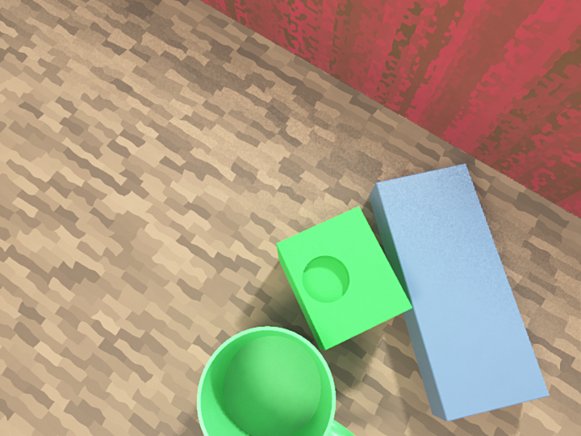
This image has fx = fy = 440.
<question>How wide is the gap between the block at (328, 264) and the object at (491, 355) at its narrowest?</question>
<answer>About 0.009 m</answer>
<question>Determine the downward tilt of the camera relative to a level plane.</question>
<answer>About 74 deg</answer>
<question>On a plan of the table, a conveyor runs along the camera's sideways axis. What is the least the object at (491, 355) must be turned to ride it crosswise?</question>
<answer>About 12 deg</answer>
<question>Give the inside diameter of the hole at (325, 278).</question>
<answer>About 0.036 m</answer>
